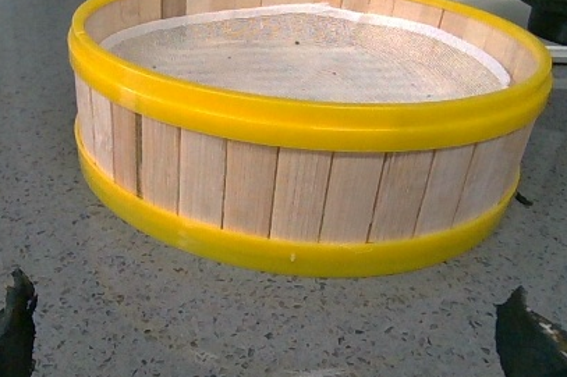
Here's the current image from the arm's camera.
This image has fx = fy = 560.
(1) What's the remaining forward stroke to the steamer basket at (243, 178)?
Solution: 0.090 meters
